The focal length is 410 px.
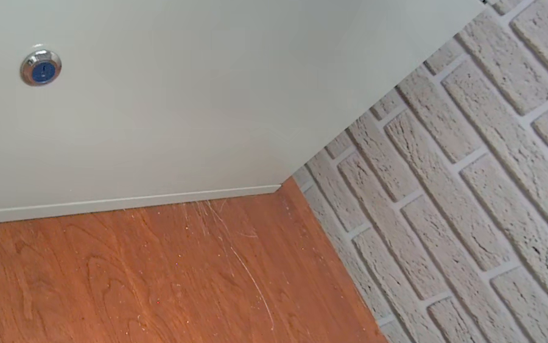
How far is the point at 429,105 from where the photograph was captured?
2.471 feet

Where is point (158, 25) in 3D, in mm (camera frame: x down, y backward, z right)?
(-90, -285, -78)

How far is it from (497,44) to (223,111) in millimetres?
447

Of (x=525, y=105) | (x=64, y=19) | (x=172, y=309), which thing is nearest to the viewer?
(x=64, y=19)

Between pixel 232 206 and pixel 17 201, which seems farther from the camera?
pixel 232 206

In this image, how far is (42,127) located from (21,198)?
3.50 inches

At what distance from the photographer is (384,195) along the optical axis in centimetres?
78.2

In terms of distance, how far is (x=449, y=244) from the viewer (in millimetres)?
733

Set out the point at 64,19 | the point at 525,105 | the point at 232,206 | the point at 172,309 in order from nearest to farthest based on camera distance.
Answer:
the point at 64,19
the point at 172,309
the point at 232,206
the point at 525,105

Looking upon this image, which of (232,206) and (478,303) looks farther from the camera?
(478,303)

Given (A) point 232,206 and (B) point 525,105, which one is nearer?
(A) point 232,206

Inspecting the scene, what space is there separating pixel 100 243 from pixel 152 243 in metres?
0.07

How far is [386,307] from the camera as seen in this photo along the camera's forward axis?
0.78 m

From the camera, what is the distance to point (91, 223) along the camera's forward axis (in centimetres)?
41.5

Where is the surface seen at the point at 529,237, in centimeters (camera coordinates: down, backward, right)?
(9.3, -68.4, 32.7)

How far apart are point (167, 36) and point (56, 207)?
7.81 inches

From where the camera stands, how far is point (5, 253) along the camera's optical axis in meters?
0.32

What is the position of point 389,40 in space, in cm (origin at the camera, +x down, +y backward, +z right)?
(-11.8, -50.9, 10.6)

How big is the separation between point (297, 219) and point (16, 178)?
0.50m

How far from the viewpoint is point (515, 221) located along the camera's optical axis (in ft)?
2.27

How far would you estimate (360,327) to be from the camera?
681 mm

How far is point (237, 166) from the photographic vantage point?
55.8cm

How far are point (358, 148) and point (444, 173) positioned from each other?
134mm
